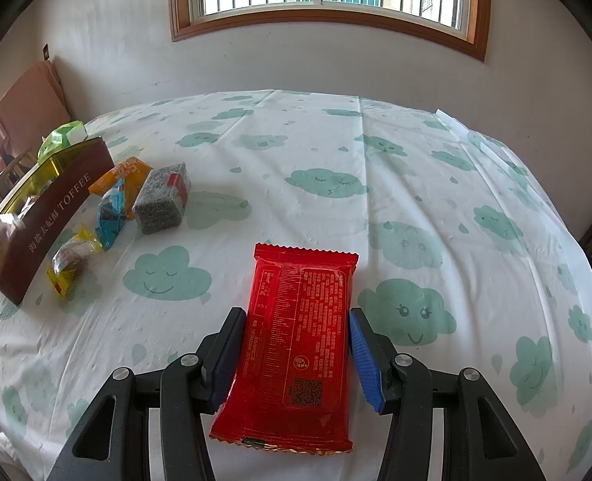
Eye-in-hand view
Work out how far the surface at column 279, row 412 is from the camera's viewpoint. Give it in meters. 0.083 meters
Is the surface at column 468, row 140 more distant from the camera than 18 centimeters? yep
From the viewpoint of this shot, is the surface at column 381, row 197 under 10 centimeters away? nope
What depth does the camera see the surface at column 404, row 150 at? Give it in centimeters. 26.6 centimeters
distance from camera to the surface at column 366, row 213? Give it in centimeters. 18.5 centimeters
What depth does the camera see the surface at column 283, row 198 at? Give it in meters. 0.196 meters
